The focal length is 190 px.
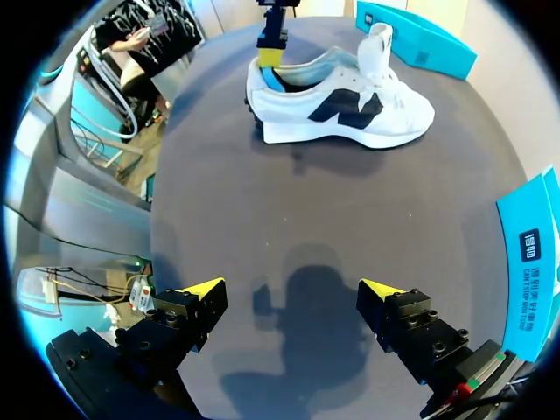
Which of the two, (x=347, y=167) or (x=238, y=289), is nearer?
(x=238, y=289)

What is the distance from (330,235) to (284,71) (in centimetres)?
23.4

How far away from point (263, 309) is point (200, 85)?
52.1 centimetres

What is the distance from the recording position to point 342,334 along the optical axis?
185 mm

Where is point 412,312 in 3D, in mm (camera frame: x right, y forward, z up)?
(54, 61, -44)

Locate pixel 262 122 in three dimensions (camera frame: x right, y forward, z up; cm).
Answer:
(-4.3, 23.6, 13.1)

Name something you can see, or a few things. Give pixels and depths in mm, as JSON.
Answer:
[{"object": "white shoe", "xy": [350, 108], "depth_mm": 191}]

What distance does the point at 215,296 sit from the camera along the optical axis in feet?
0.302

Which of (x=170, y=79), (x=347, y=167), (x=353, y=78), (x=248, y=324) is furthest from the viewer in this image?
(x=170, y=79)

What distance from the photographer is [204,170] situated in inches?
10.50

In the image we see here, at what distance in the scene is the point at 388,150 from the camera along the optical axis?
23.8cm

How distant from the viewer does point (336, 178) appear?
0.236 meters

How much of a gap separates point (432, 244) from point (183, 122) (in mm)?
508

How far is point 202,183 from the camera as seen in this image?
0.855 ft

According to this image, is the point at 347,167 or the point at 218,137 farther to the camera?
the point at 218,137

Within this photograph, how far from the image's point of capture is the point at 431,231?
20.1 cm

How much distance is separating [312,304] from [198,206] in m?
0.209

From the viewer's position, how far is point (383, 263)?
20.1cm
